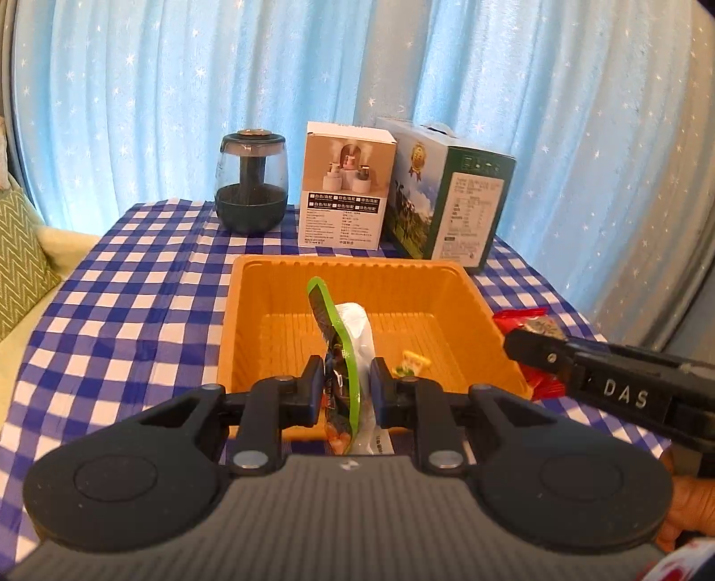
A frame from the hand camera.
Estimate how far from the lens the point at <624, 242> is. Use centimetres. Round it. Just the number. 83
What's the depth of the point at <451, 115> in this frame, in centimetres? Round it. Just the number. 67
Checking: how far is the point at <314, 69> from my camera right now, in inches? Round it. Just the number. 27
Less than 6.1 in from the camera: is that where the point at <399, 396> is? Yes.
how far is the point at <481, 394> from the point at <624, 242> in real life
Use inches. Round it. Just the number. 46
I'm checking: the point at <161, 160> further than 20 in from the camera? Yes.
